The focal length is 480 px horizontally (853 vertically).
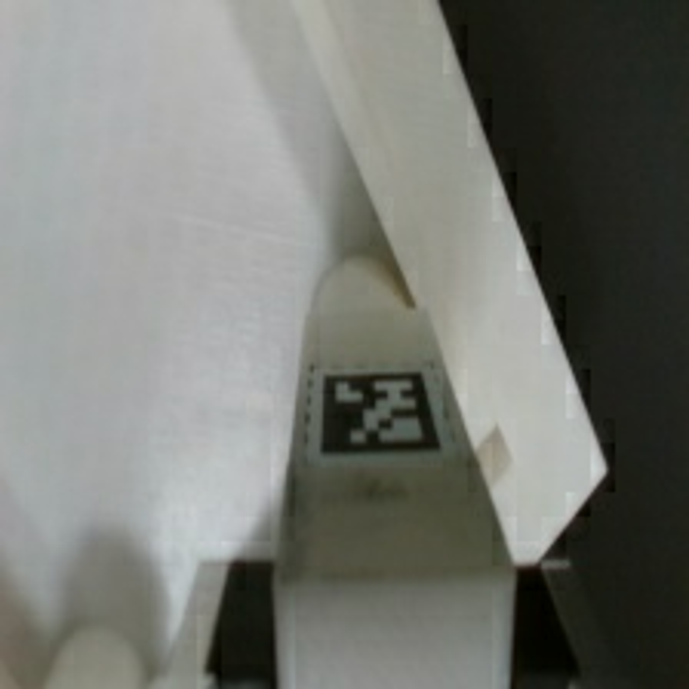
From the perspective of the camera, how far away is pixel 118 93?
0.439 feet

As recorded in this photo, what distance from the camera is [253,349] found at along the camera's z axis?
149mm

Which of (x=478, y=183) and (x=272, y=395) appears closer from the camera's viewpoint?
(x=478, y=183)

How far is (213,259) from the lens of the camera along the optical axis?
0.143m

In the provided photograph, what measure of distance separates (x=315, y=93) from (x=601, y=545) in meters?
0.131

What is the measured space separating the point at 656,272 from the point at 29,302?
0.629 ft

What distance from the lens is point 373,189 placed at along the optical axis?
0.380 ft

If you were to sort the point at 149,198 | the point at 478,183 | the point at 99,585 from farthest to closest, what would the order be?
the point at 99,585 → the point at 149,198 → the point at 478,183

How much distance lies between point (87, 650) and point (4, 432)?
1.81 inches

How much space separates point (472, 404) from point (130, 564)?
11.3 cm

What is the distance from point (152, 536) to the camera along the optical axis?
158mm

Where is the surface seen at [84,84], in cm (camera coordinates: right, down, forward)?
(-7.2, -3.9, 13.3)

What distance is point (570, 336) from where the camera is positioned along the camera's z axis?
0.157 m

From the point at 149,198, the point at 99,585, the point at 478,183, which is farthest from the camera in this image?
the point at 99,585

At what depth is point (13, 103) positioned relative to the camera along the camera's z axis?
0.133 meters

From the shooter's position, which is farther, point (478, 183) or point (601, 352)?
point (601, 352)

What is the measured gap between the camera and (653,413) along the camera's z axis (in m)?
0.163

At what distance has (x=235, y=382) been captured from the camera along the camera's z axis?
150 mm

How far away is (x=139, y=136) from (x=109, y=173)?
0.011m

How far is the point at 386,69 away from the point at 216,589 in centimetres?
7.2

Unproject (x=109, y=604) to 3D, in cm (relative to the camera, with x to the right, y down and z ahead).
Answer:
(-7.9, 4.9, 16.1)

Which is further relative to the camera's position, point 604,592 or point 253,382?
point 604,592

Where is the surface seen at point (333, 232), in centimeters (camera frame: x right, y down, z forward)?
(-0.5, -1.8, 14.4)
